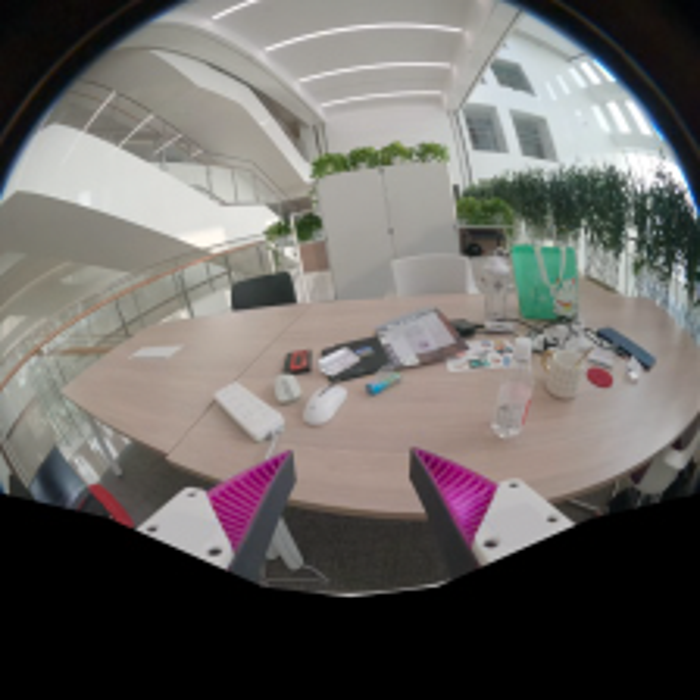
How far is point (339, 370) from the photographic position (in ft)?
2.237

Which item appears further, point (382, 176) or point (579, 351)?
point (382, 176)

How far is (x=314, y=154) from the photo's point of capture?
6.293 metres

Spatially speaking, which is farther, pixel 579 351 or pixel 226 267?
pixel 226 267

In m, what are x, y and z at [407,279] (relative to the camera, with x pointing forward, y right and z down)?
(1.288, 0.274, -0.336)

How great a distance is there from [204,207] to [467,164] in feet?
20.217

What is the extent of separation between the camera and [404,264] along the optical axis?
4.152 ft

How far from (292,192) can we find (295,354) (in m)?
6.626

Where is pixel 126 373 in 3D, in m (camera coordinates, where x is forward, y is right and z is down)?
(0.892, -1.000, 0.111)

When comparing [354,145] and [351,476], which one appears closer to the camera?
[351,476]

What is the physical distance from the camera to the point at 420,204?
106.69 inches

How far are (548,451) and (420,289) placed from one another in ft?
3.514

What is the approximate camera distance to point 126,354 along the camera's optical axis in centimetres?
113.1

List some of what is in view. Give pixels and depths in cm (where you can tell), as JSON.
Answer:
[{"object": "dark chair", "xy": [264, 292], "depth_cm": 174.9}, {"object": "white keyboard-like slab", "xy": [248, 410], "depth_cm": 54.7}, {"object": "white cabinet", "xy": [389, 220], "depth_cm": 284.9}, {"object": "clear glass", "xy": [510, 401]}, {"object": "desk", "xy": [189, 392], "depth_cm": 69.2}, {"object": "round jar-like container", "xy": [567, 373], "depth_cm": 41.4}]

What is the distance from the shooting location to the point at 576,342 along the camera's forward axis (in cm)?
60.0

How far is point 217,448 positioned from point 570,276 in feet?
3.750

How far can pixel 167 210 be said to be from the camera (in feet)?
7.958

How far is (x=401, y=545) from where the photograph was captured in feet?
3.474
